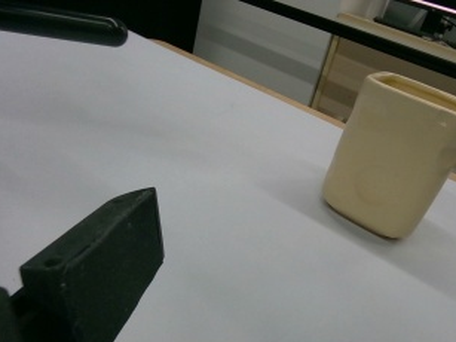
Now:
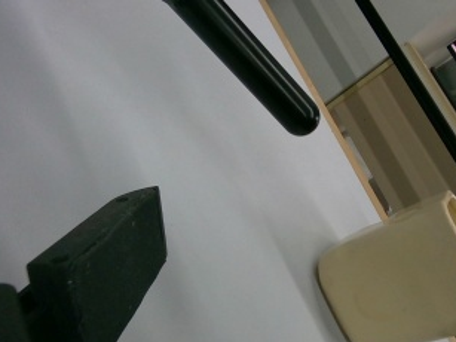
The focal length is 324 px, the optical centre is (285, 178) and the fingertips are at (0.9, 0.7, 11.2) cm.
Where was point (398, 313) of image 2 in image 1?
[397, 182]
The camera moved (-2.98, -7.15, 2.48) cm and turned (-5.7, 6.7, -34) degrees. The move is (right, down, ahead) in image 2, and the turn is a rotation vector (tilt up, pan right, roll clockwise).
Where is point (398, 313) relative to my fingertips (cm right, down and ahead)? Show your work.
Same point in image 1: (397, 182)
Lens distortion: small
With the camera's turn undone = (397, 182) rotated by (5.7, -6.7, 34) degrees = (346, 201)
Parallax in y = 201 - 313 = -112 px
Pixels from centre = 201 - 178 = 23 px
Depth = (focal length * move down - pixels from centre * move ahead) / parallax = (324 * (-7.15) - 23 * 2.48) / (-112) = (-2316.6 - 57.04) / (-112) = -2373.64 / (-112) = 21.2 cm
Right of the camera = (x - centre x) * depth / focal length = (398 - 285) * 21.2 / 324 = 7.4 cm
Down from the camera = (y - centre y) * depth / focal length = (313 - 178) * 21.2 / 324 = 8.8 cm
Offset = (right, down, depth) - fingertips = (7.4, 8.8, 21.2) - (0.9, 0.7, 11.2) = (6.5, 8.1, 10.0) cm
If I closed now, would that point be between the fingertips? no
